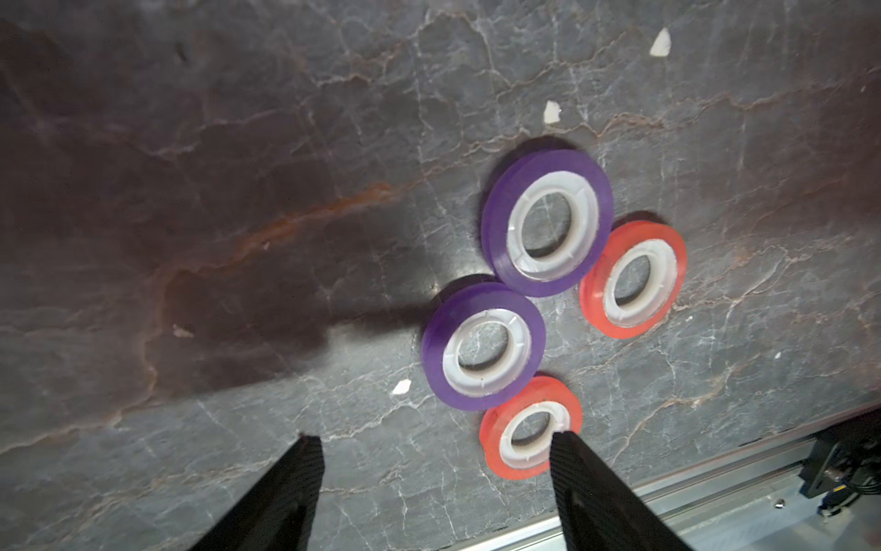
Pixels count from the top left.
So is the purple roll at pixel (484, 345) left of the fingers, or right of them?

right

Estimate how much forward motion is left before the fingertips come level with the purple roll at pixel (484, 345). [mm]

46 millimetres

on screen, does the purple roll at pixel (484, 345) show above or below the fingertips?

above

